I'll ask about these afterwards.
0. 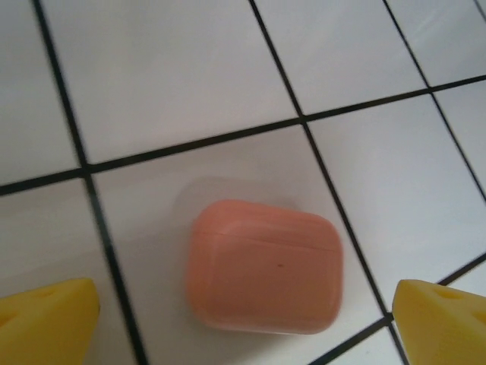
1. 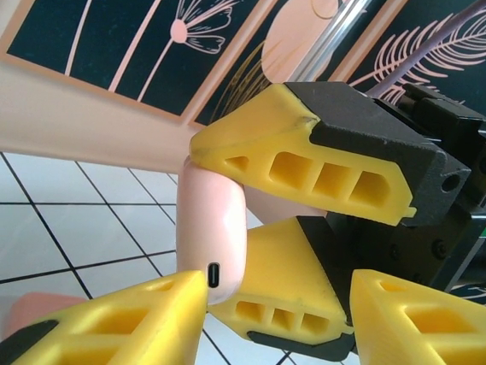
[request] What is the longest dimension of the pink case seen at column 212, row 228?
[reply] 3.8 cm
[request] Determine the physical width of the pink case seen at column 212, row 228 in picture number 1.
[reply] 2.0 cm
